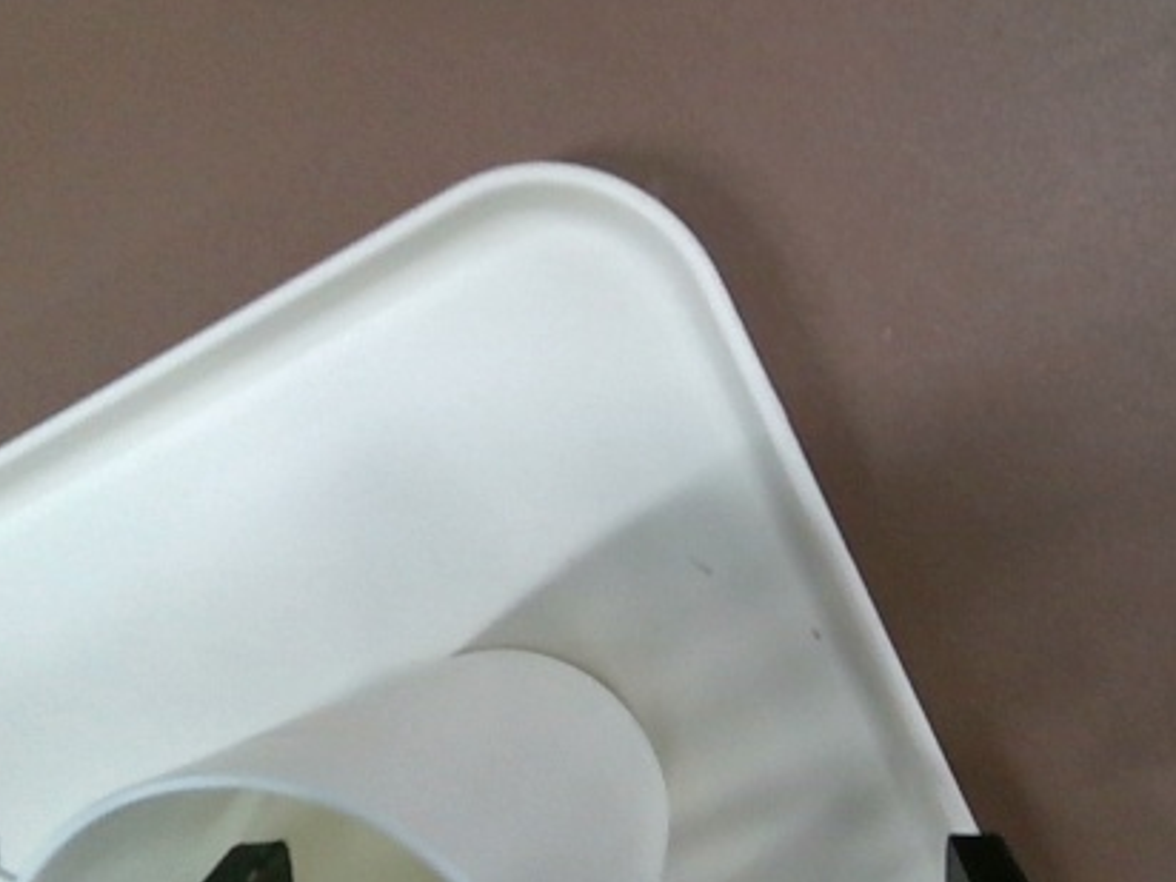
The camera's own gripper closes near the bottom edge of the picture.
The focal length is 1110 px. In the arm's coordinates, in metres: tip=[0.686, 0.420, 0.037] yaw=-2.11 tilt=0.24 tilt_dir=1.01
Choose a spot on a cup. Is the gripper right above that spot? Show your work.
Cup: pixel (483, 792)
Where the gripper would land: (619, 854)
Error right in the picture ≈ -0.012 m
Error up in the picture ≈ 0.017 m
Picture right, in the arm's axes = (cos(yaw), sin(yaw)) = (cos(-2.11), sin(-2.11)) = (-0.513, -0.858)
Picture up, in the arm's axes = (-sin(yaw), cos(yaw)) = (0.858, -0.513)
Move = error right · picture right + error up · picture up = -0.012 · (-0.513, -0.858) + 0.017 · (0.858, -0.513) = (0.021, 0.002) m
Target = tip + move = (0.686, 0.420) + (0.021, 0.002) = (0.707, 0.422) m
Length of the move = √(0.021² + 0.002²) = 0.021 m
Lined up (within 0.02 m)? 0.021 ≥ 0.02, so no
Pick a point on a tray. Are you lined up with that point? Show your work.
Tray: pixel (429, 421)
Where the gripper would land: (619, 854)
Error right in the picture ≈ -0.045 m
Error up in the picture ≈ 0.062 m
Picture right, in the arm's axes = (cos(yaw), sin(yaw)) = (cos(-2.11), sin(-2.11)) = (-0.513, -0.858)
Picture up, in the arm's axes = (-sin(yaw), cos(yaw)) = (0.858, -0.513)
Move = error right · picture right + error up · picture up = -0.045 · (-0.513, -0.858) + 0.062 · (0.858, -0.513) = (0.076, 0.007) m
Target = tip + move = (0.686, 0.420) + (0.076, 0.007) = (0.762, 0.427) m
Length of the move = √(0.076² + 0.007²) = 0.076 m
Lined up (within 0.02 m)? 0.076 ≥ 0.02, so no
